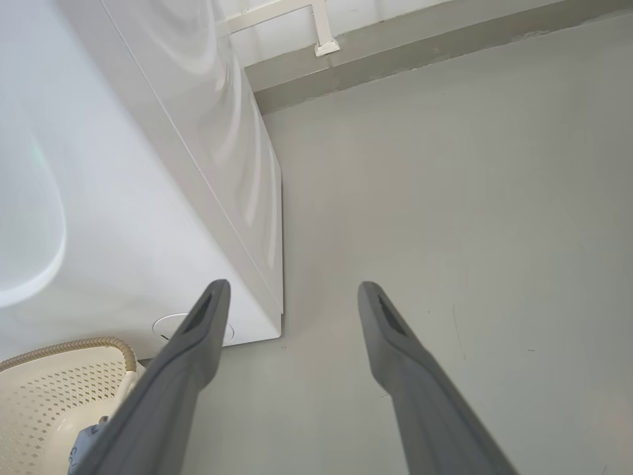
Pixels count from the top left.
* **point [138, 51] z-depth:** 20.3 centimetres.
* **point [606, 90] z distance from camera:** 55.0 centimetres.
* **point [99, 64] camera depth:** 16.5 centimetres.
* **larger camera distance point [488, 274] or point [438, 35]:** Point [438, 35].
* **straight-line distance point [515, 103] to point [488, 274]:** 35.4 centimetres.
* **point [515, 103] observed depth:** 58.8 centimetres.
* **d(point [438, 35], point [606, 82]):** 31.7 centimetres.
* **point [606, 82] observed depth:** 55.9 centimetres.
